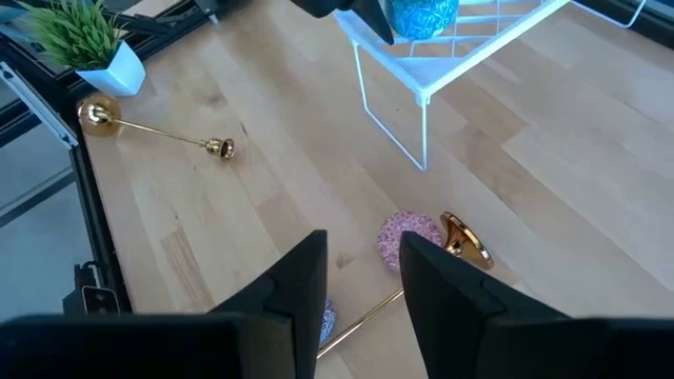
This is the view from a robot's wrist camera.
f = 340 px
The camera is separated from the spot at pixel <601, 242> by 333 mm.
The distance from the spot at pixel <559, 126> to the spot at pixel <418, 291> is 402 mm.
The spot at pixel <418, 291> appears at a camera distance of 89 mm.
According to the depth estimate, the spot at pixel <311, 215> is 416 mm from the camera.
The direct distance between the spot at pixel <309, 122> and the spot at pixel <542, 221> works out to 310 mm.
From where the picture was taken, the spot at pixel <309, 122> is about 480 mm away.
